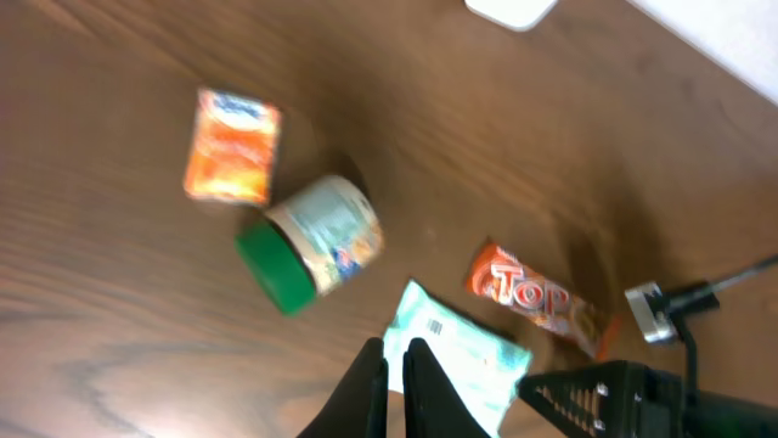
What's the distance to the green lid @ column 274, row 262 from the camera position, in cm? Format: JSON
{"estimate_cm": 24.1}
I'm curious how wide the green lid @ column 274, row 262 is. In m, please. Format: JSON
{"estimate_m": 0.028}
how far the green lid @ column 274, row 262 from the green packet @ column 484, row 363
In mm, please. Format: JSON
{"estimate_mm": 198}
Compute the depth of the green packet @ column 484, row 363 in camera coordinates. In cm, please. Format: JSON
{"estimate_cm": 33.1}
